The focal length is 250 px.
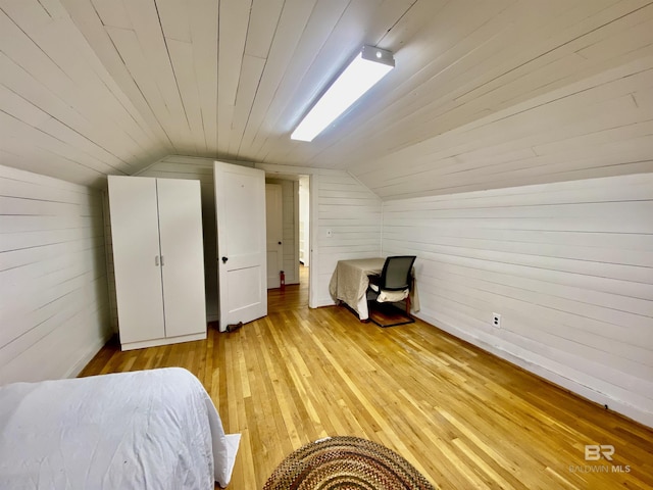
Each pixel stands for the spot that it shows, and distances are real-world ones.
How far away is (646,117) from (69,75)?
9.28 ft

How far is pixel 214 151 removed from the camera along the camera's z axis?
2.92m

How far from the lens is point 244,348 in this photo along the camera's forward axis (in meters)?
2.67

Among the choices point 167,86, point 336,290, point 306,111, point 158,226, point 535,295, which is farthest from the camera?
point 336,290

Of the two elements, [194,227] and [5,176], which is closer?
[5,176]

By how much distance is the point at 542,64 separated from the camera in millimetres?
1187

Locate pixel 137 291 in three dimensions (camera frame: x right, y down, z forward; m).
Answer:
(-1.96, 0.48, 2.59)

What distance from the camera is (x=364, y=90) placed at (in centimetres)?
137

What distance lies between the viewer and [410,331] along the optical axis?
3.09m

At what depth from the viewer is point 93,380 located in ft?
3.59

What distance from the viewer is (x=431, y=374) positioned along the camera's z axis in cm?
224

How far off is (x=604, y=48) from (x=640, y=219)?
127 centimetres

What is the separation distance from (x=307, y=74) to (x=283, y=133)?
3.07 feet

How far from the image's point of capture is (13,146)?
1.36m

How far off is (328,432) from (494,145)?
94.4 inches

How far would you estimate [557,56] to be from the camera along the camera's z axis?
1.12 meters

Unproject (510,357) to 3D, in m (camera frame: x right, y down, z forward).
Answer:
(1.76, 1.08, 2.40)

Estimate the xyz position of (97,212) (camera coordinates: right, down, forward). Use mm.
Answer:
(-2466, -346, 2693)

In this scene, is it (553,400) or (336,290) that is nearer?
(553,400)

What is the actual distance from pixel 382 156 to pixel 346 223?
125 centimetres

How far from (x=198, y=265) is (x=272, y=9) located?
2.51 metres

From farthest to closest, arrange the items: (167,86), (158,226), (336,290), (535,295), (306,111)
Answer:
1. (336,290)
2. (158,226)
3. (535,295)
4. (306,111)
5. (167,86)

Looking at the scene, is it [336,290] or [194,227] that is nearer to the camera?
[194,227]
